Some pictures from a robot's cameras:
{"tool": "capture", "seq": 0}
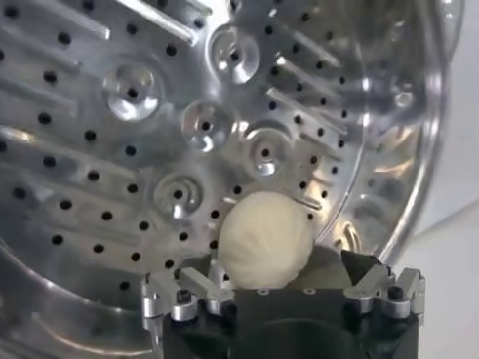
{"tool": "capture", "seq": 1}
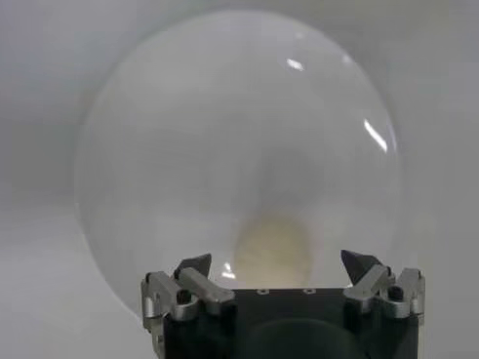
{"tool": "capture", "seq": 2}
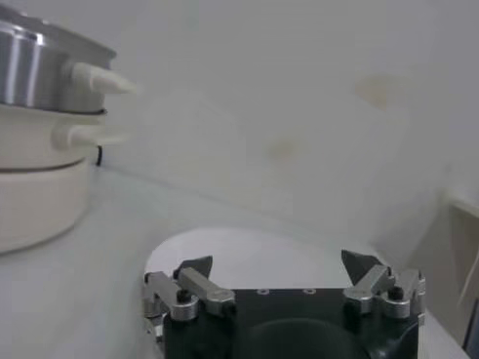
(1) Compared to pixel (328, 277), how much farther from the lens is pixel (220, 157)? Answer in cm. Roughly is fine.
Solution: 23
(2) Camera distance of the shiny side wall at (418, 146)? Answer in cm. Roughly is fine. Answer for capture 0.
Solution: 23
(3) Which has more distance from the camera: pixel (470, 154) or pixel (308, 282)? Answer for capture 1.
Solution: pixel (470, 154)
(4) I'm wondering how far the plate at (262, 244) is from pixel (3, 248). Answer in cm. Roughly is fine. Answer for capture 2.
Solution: 31
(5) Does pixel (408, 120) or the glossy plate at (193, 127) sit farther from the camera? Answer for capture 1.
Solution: pixel (408, 120)
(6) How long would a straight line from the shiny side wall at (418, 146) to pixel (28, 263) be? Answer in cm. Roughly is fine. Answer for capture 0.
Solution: 27
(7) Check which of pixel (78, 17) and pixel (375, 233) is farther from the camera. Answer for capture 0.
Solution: pixel (375, 233)
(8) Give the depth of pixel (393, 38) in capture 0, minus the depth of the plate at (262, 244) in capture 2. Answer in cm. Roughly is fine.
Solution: -26
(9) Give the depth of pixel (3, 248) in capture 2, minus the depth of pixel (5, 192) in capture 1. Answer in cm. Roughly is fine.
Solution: 4
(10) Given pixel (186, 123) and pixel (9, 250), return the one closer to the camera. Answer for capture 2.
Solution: pixel (9, 250)
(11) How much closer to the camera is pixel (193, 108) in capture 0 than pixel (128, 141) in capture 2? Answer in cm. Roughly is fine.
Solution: 46
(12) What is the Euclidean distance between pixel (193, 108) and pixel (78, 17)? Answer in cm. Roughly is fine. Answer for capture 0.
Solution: 8
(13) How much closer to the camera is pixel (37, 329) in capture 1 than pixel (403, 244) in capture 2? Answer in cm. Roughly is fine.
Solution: 42
